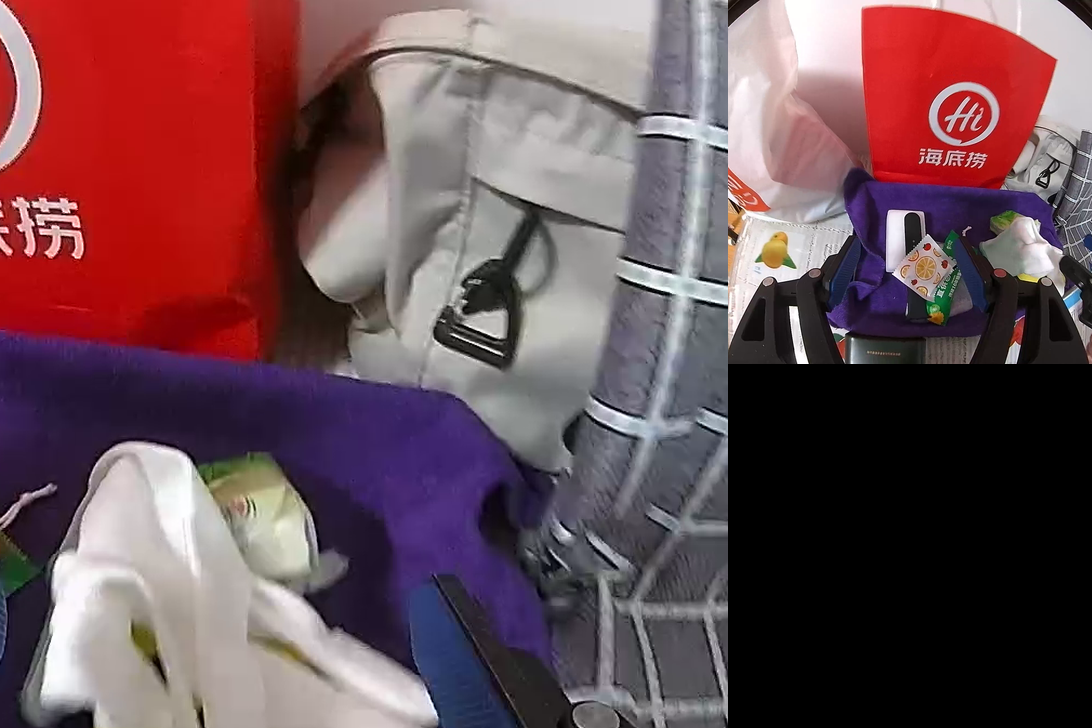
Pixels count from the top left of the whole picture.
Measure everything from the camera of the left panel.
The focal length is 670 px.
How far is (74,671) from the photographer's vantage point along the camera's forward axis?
12.1 centimetres

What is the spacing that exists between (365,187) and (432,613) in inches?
7.62

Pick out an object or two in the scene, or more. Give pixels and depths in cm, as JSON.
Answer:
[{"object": "beige bag", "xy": [476, 191], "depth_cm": 23.7}, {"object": "white socks", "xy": [197, 644], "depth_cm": 14.0}, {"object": "red paper bag", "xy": [24, 51], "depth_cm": 18.1}]

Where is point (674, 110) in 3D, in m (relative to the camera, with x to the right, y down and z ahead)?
(0.089, -0.069, 0.162)

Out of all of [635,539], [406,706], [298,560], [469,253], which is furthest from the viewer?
[469,253]

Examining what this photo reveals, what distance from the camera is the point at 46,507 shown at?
9.45 inches

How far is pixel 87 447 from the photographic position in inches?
10.26

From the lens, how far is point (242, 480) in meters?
0.201

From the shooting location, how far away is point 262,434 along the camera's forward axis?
10.54 inches

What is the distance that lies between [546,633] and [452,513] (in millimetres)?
53

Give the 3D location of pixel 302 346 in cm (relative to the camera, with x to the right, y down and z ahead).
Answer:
(-3.0, -0.9, 32.2)

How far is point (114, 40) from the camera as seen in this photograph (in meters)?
0.183

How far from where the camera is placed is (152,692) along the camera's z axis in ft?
0.418

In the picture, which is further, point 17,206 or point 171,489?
point 17,206

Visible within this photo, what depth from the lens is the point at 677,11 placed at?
15.4cm

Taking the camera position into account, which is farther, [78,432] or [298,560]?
[78,432]

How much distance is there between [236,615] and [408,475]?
0.107 meters

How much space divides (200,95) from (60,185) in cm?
6.3
